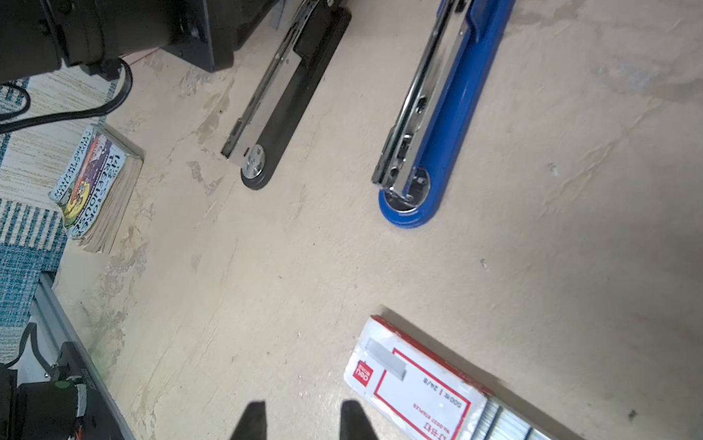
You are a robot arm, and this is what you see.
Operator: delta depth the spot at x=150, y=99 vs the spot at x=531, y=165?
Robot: Roughly 0.263 m
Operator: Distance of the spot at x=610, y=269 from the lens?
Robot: Roughly 0.168 m
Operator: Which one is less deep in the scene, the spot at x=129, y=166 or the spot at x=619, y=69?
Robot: The spot at x=619, y=69
